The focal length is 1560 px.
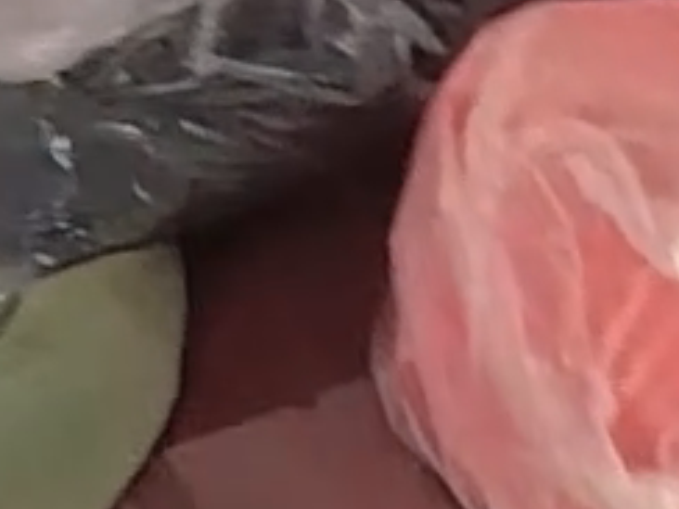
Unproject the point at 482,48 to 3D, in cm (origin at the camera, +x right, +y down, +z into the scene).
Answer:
(6.0, -8.6, 65.1)

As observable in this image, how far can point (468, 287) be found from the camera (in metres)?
0.57

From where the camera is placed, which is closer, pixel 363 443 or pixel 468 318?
pixel 468 318

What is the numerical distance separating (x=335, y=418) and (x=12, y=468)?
0.14 metres

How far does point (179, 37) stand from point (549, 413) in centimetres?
25.0

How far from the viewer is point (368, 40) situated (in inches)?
27.01

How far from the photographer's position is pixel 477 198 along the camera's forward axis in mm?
568

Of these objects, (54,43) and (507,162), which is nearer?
(507,162)

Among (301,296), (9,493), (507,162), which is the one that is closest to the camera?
(507,162)

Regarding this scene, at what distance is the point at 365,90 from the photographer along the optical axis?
0.69 metres

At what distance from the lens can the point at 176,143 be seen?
672 mm

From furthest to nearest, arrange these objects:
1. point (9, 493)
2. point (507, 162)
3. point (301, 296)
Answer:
point (301, 296)
point (9, 493)
point (507, 162)

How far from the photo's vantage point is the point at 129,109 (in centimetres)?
67.0

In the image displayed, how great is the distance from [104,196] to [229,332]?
80 millimetres

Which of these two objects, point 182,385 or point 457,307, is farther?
point 182,385

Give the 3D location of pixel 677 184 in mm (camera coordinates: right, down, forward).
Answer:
(116, -24, 547)

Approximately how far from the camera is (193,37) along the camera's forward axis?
0.66 m

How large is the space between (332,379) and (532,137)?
0.18 m

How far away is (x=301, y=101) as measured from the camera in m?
0.68

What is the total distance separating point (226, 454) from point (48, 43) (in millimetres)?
189

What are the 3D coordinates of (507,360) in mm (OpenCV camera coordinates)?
(57, 36, 544)

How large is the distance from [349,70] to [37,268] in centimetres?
16.1

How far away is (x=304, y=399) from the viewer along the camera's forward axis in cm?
67.9
